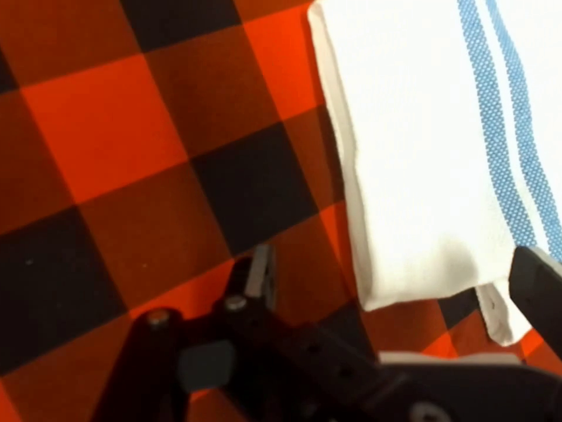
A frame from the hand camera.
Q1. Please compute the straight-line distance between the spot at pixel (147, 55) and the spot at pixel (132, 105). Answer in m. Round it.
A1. About 0.02 m, straight-line.

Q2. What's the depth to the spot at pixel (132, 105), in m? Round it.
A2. 0.15 m from the camera.

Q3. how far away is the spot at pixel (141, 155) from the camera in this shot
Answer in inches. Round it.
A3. 6 in.

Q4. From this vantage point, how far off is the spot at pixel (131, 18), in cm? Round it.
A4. Its depth is about 15 cm.

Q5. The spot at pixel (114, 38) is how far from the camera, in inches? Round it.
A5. I'd estimate 6 in.

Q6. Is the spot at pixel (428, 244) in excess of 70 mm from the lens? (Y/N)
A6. Y

